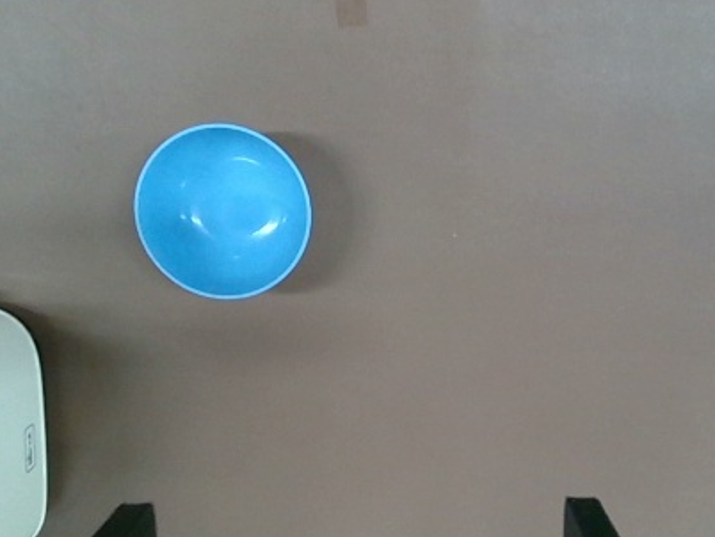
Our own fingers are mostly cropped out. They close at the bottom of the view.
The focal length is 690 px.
> Looking at the image, is the sky-blue bowl at 221,201 situated on the gripper's left or right?
A: left
B: right
A
> How far forward must the end effector still travel before its fingertips draw level with the sky-blue bowl at 221,201?
A: 41 centimeters
B: 80 centimeters
C: 158 centimeters
A
